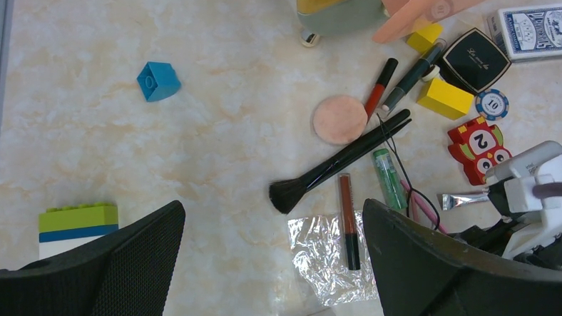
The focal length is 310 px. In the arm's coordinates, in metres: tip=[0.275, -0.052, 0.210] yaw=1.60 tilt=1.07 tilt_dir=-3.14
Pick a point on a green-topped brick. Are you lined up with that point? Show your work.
Green-topped brick: pixel (84, 216)
Spot straight below the gripper: (267, 220)
Error right in the picture ≈ -0.181 m
Error up in the picture ≈ 0.002 m
Picture right, in the arm's axes = (cos(yaw), sin(yaw)) = (cos(1.60), sin(1.60)) = (-0.029, 1.000)
Picture up, in the arm's axes = (-sin(yaw), cos(yaw)) = (-1.000, -0.029)
Move = error right * picture right + error up * picture up = -0.181 * (-0.029, 1.000) + 0.002 * (-1.000, -0.029) = (0.003, -0.181) m
New position = tip + move = (0.275, -0.052) + (0.003, -0.181) = (0.278, -0.233) m
Distance to move = sqrt(0.003^2 + (-0.181)^2) = 0.181 m
Lined up (within 0.02 m)? 0.181 >= 0.02, so no
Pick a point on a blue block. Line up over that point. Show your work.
Blue block: pixel (157, 79)
Spot straight below the gripper: (267, 220)
Error right in the picture ≈ -0.117 m
Error up in the picture ≈ 0.146 m
Picture right, in the arm's axes = (cos(yaw), sin(yaw)) = (cos(1.60), sin(1.60)) = (-0.029, 1.000)
Picture up, in the arm's axes = (-sin(yaw), cos(yaw)) = (-1.000, -0.029)
Move = error right * picture right + error up * picture up = -0.117 * (-0.029, 1.000) + 0.146 * (-1.000, -0.029) = (-0.143, -0.121) m
New position = tip + move = (0.275, -0.052) + (-0.143, -0.121) = (0.132, -0.173) m
Distance to move = sqrt((-0.143)^2 + (-0.121)^2) = 0.187 m
Already lined up (within 0.02 m)? 0.187 >= 0.02, so no
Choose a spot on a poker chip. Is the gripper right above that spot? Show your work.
Poker chip: pixel (491, 99)
Spot straight below the gripper: (267, 220)
Error right in the picture ≈ 0.270 m
Error up in the picture ≈ 0.142 m
Picture right, in the arm's axes = (cos(yaw), sin(yaw)) = (cos(1.60), sin(1.60)) = (-0.029, 1.000)
Picture up, in the arm's axes = (-sin(yaw), cos(yaw)) = (-1.000, -0.029)
Move = error right * picture right + error up * picture up = 0.270 * (-0.029, 1.000) + 0.142 * (-1.000, -0.029) = (-0.150, 0.266) m
New position = tip + move = (0.275, -0.052) + (-0.150, 0.266) = (0.125, 0.214) m
Distance to move = sqrt((-0.150)^2 + 0.266^2) = 0.305 m
Lined up (within 0.02 m)? 0.305 >= 0.02, so no
